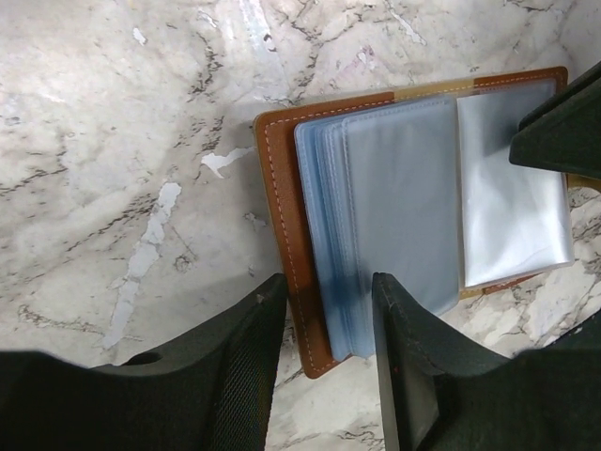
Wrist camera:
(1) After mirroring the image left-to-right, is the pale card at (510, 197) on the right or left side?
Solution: Left
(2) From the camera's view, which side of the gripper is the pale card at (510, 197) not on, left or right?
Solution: Left
